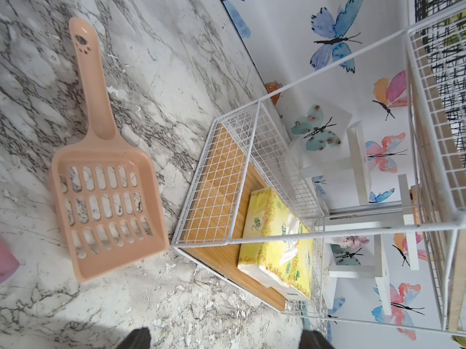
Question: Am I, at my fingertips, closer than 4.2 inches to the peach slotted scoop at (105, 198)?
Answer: no

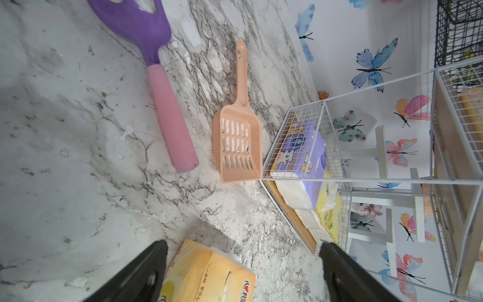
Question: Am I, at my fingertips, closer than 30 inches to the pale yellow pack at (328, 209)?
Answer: yes

